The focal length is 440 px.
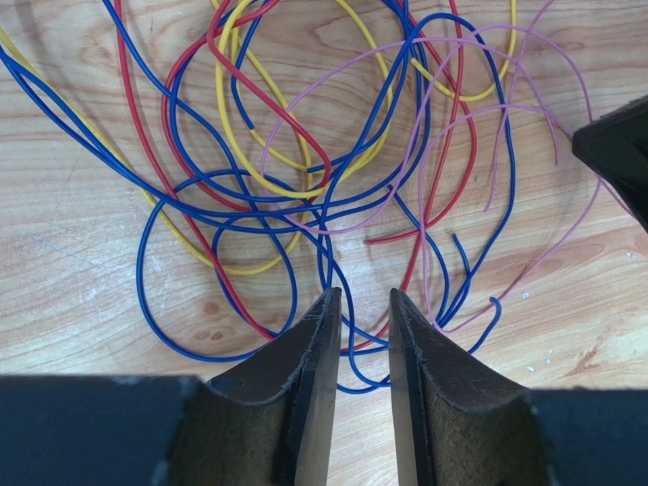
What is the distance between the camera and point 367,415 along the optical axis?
0.194 meters

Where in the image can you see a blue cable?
(372, 344)

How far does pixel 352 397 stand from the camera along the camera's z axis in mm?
191

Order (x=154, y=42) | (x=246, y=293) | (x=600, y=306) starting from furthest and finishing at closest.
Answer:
(x=600, y=306), (x=246, y=293), (x=154, y=42)

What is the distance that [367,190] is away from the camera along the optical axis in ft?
0.570

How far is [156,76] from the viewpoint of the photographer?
0.154m

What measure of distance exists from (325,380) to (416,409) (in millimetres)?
27

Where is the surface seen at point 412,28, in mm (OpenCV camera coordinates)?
(35, -84, 169)

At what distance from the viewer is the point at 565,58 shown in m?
0.192

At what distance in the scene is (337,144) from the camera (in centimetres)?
17.2

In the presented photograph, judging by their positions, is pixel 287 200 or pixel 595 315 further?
pixel 595 315

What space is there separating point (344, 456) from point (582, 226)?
0.526ft

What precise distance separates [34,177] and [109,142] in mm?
25

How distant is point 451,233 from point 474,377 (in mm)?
123

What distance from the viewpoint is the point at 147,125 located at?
15.5 centimetres

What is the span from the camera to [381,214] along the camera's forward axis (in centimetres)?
18.1

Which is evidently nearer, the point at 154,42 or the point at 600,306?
the point at 154,42

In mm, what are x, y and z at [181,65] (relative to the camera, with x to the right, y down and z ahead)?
(-48, -60, 153)
